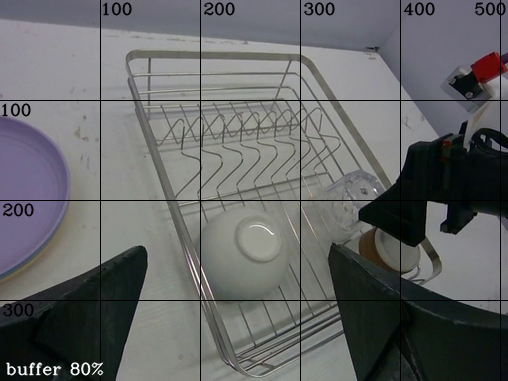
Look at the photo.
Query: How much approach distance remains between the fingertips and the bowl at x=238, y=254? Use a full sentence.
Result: To be level with the bowl at x=238, y=254, the gripper must still advance 9.1 cm.
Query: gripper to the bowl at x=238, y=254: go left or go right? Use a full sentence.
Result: To center on the bowl at x=238, y=254, the arm must translate left.
